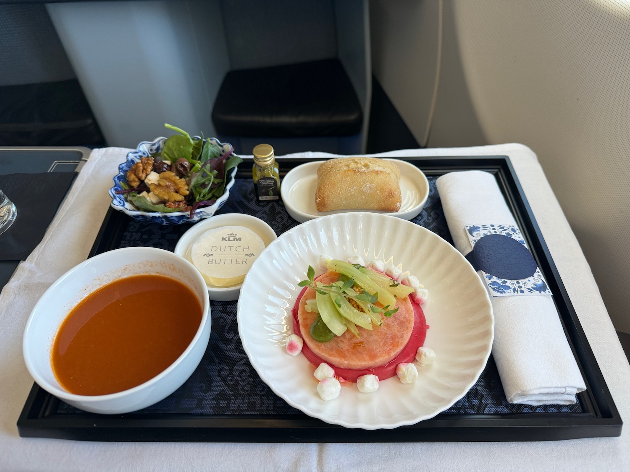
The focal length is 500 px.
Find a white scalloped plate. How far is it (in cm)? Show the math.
Pixel: (442, 314)
Edge pixels: (242, 294), (491, 341)
Size in the image = sqrt((491 - 242)^2 + (341 - 294)^2) = 253 px
Physical size ≈ 19.3 cm
Distance from the camera = focal length * physical size / size in the image = 500 * 19.3 / 253 = 38.1 cm
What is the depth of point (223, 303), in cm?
41.5
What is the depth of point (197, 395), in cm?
36.1
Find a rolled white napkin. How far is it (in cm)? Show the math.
Pixel: (514, 316)
Edge pixels: (457, 172), (555, 402)
Size in the image = sqrt((555 - 457)^2 + (402 - 172)^2) = 250 px
Physical size ≈ 18.7 cm
Distance from the camera = focal length * physical size / size in the image = 500 * 18.7 / 250 = 37.4 cm
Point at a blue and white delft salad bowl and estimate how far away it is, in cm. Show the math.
Pixel: (156, 215)
Edge pixels: (111, 187), (229, 190)
Size in the image = sqrt((229 - 111)^2 + (190 - 187)^2) = 118 px
Physical size ≈ 10.6 cm
Distance from the camera = focal length * physical size / size in the image = 500 * 10.6 / 118 = 44.9 cm
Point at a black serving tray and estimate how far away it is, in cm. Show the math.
Pixel: (291, 425)
Edge pixels: (31, 389), (586, 341)
Size in the image = sqrt((586 - 31)^2 + (389 - 341)^2) = 557 px
Physical size ≈ 39.5 cm
Distance from the camera = focal length * physical size / size in the image = 500 * 39.5 / 557 = 35.5 cm
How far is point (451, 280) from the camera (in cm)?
39.6
